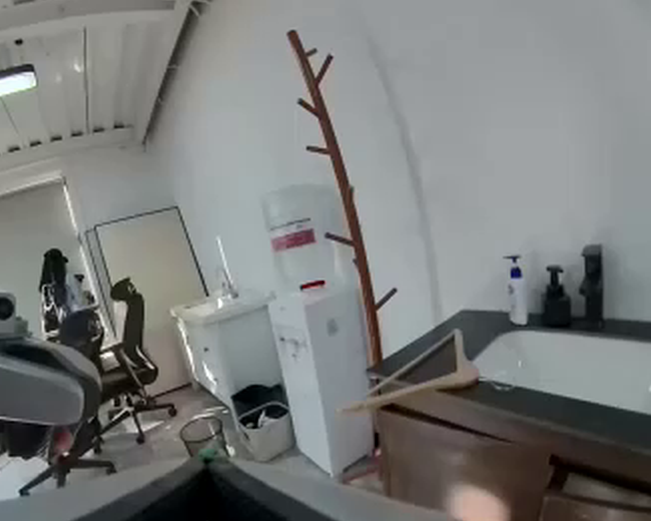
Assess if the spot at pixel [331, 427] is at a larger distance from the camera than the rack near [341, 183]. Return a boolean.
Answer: true
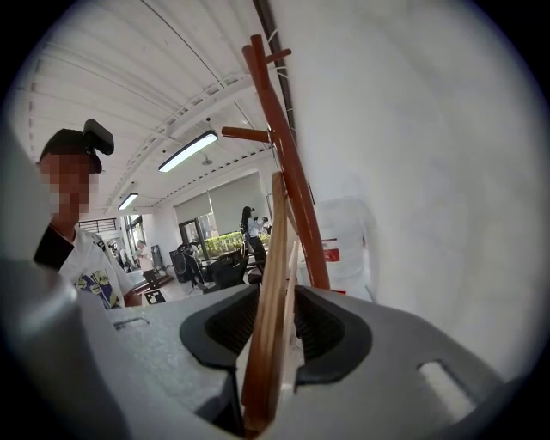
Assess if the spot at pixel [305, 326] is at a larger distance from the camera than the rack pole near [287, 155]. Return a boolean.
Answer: false
